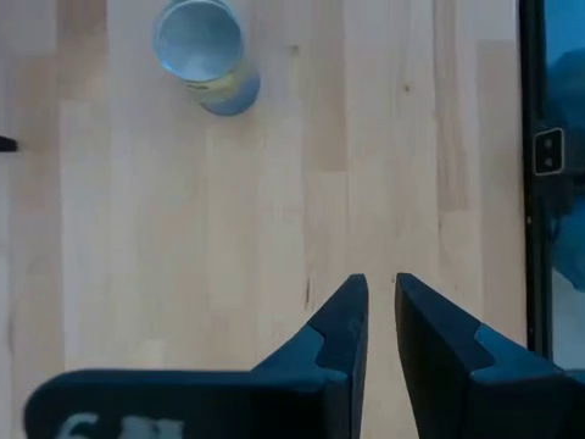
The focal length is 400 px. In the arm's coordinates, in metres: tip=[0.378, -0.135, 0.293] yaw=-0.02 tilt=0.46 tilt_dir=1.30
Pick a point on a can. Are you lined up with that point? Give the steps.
Can: at (198, 32)
Spot straight below the gripper: (316, 270)
Offset right in the image ≈ -0.097 m
Offset up in the image ≈ 0.183 m
Image right, in the arm's axes = (cos(yaw), sin(yaw)) = (cos(-0.02), sin(-0.02)) = (1.000, -0.020)
Image up, in the arm's axes = (-sin(yaw), cos(yaw)) = (0.020, 1.000)
Move = offset right · image right + offset up · image up = -0.097 · (1.000, -0.020) + 0.183 · (0.020, 1.000) = (-0.093, 0.185) m
Target = tip + move = (0.378, -0.135) + (-0.093, 0.185) = (0.285, 0.050) m
Length of the move = √((-0.093)² + 0.185²) = 0.207 m
Lined up (within 0.02 m)? 0.207 ≥ 0.02, so no
